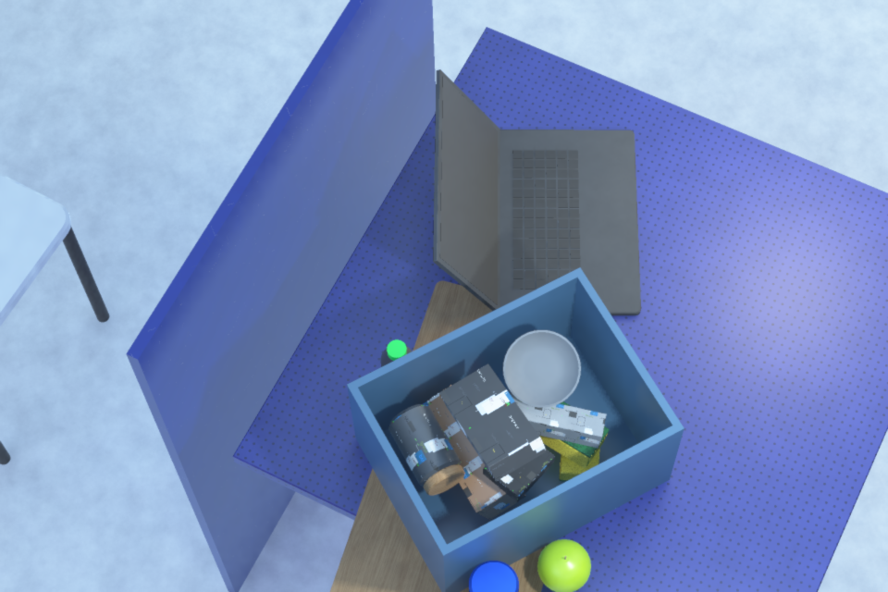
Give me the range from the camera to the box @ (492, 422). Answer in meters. 2.67 metres
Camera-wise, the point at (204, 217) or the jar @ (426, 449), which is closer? The jar @ (426, 449)
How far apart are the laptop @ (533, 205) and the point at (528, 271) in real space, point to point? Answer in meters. 0.12 metres
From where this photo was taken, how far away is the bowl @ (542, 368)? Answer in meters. 2.78 metres
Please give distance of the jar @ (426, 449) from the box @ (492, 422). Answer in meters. 0.13 metres
